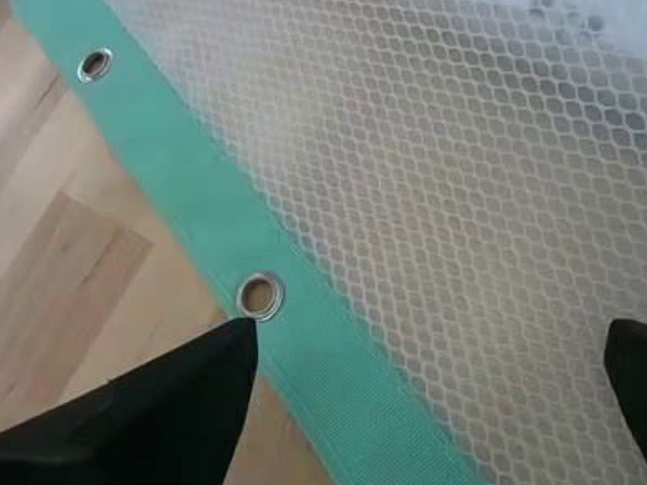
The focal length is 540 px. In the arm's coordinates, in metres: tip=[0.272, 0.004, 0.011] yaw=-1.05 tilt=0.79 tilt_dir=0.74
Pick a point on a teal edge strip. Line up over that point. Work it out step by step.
Teal edge strip: at (210, 235)
Going straight down, the gripper lands at: (436, 376)
Error right in the image ≈ -0.066 m
Error up in the image ≈ 0.045 m
Image right, in the arm's axes = (cos(yaw), sin(yaw)) = (cos(-1.05), sin(-1.05)) = (0.498, -0.867)
Image up, in the arm's axes = (-sin(yaw), cos(yaw)) = (0.867, 0.498)
Move = error right · image right + error up · image up = -0.066 · (0.498, -0.867) + 0.045 · (0.867, 0.498) = (0.006, 0.080) m
Target = tip + move = (0.272, 0.004) + (0.006, 0.080) = (0.278, 0.084) m
Distance to move = √(0.006² + 0.080²) = 0.080 m
Lined up already (within 0.02 m)? 0.080 ≥ 0.02, so no
